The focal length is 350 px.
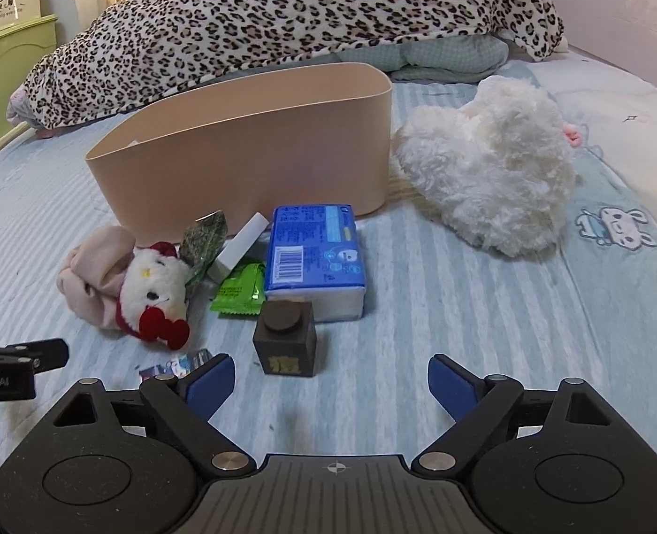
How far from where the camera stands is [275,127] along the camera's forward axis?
0.823 feet

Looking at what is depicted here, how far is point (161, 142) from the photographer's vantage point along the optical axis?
247mm

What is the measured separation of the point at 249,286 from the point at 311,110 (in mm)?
140

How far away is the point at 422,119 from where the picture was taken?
277 mm

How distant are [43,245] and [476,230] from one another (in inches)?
20.41

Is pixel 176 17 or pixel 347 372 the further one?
pixel 176 17

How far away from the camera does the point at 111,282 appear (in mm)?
231

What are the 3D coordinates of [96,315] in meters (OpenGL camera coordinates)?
(-0.184, -0.037, -0.232)

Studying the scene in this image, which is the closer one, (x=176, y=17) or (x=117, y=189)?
(x=117, y=189)

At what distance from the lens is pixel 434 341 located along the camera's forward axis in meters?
0.23

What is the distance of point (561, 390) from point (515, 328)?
0.554 feet

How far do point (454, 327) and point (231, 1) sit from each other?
0.76 metres

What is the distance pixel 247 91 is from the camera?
0.41 m

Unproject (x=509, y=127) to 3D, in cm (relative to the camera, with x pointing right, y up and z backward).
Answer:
(13.2, 10.3, -21.9)

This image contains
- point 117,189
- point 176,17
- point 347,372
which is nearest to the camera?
point 347,372

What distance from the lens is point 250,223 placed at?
0.939 feet

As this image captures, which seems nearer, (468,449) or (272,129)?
(468,449)

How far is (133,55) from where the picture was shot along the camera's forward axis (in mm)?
642

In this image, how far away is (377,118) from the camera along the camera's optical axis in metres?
0.26

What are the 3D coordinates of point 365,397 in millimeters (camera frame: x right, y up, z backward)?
(23, -80, -206)

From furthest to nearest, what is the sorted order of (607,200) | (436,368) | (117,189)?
(607,200), (117,189), (436,368)

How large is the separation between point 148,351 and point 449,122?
0.31m

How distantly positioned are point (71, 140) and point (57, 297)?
26.22 inches
